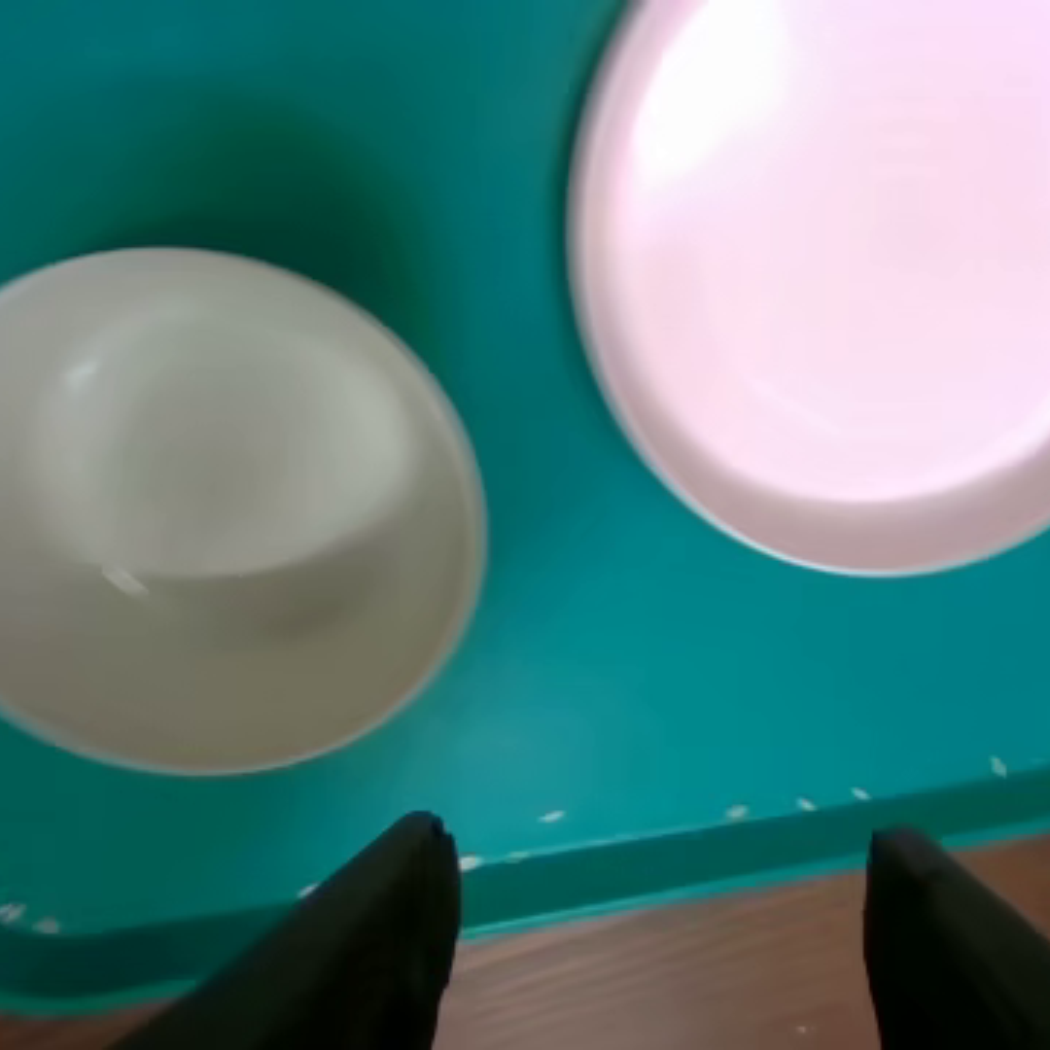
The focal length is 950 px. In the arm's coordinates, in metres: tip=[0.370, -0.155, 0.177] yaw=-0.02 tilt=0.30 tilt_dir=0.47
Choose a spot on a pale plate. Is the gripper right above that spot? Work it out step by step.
Pale plate: at (911, 188)
Spot straight below the gripper: (490, 452)
Offset right in the picture ≈ 0.116 m
Offset up in the picture ≈ 0.070 m
Picture right, in the arm's axes = (cos(yaw), sin(yaw)) = (cos(-0.02), sin(-0.02)) = (1.000, -0.020)
Picture up, in the arm's axes = (-sin(yaw), cos(yaw)) = (0.020, 1.000)
Move = offset right × picture right + offset up × picture up = 0.116 × (1.000, -0.020) + 0.070 × (0.020, 1.000) = (0.117, 0.068) m
New position = tip + move = (0.370, -0.155) + (0.117, 0.068) = (0.487, -0.087) m
Length of the move = √(0.117² + 0.068²) = 0.135 m
Lined up (within 0.02 m)? 0.135 ≥ 0.02, so no
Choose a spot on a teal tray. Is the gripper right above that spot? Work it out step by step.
Teal tray: at (704, 710)
Spot straight below the gripper: (490, 452)
Offset right in the picture ≈ 0.063 m
Offset up in the picture ≈ -0.088 m
Picture right, in the arm's axes = (cos(yaw), sin(yaw)) = (cos(-0.02), sin(-0.02)) = (1.000, -0.020)
Picture up, in the arm's axes = (-sin(yaw), cos(yaw)) = (0.020, 1.000)
Move = offset right × picture right + offset up × picture up = 0.063 × (1.000, -0.020) + (-0.088) × (0.020, 1.000) = (0.061, -0.089) m
New position = tip + move = (0.370, -0.155) + (0.061, -0.089) = (0.431, -0.244) m
Length of the move = √(0.061² + (-0.089)²) = 0.108 m
Lined up (within 0.02 m)? 0.108 ≥ 0.02, so no
